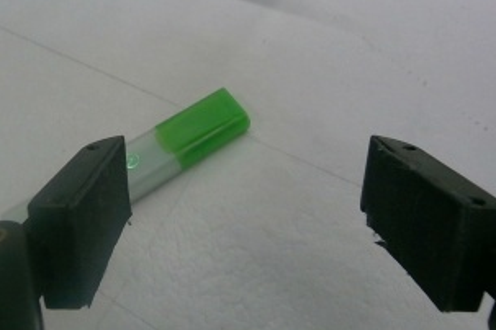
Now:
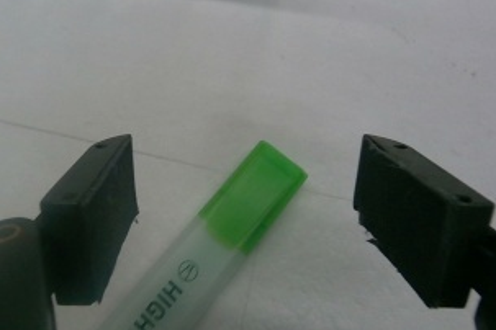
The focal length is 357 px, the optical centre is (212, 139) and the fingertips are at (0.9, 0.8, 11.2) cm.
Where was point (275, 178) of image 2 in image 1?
[219, 111]
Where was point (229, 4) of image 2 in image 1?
out of view
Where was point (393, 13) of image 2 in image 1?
[368, 27]
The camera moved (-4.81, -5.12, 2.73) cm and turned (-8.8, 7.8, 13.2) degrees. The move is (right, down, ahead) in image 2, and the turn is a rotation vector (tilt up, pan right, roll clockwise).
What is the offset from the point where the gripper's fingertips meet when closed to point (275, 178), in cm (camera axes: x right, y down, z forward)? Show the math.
Same point in image 1: (219, 111)
Lens distortion: small
With the camera's turn undone = (219, 111) rotated by (8.8, -7.8, -13.2) degrees = (157, 59)
Parallax in y = 59 − 178 = -119 px
Pixels from centre = 59 − 139 = -80 px
Depth = (focal length × move down − pixels from centre × move ahead) ÷ parallax = (357 × (-5.12) − (-80) × 2.73) ÷ (-119) = (-1827.84 − (-218.4)) ÷ (-119) = -1609.44 ÷ (-119) = 13.5 cm
Right of the camera = (x − centre x) × depth ÷ focal length = (275 − 212) × 13.5 ÷ 357 = 2.4 cm
Down from the camera = (y − centre y) × depth ÷ focal length = (178 − 139) × 13.5 ÷ 357 = 1.5 cm
From the fingertips = (right, down, depth) − fingertips = (2.4, 1.5, 13.5) − (0.9, 0.8, 11.2) = (1.5, 0.7, 2.3) cm
Would closing now pinch that exact spot? no
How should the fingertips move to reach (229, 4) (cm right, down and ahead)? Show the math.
Same point in image 1: out of view, so can't triangulate
Depth by eye ≈ 18.1 cm
Right of the camera = (x − centre x) × depth ÷ focal length = (229 − 212) × 18.1 ÷ 357 = 0.9 cm
Down from the camera = (y − centre y) × depth ÷ focal length = (4 − 139) × 18.1 ÷ 357 = -6.8 cm
From the fingertips = (right, down, depth) − fingertips = (0.9, -6.8, 18.1) − (0.9, 0.8, 11.2) = (0.0, -7.6, 6.9) cm
Would closing now pinch that exact spot? no
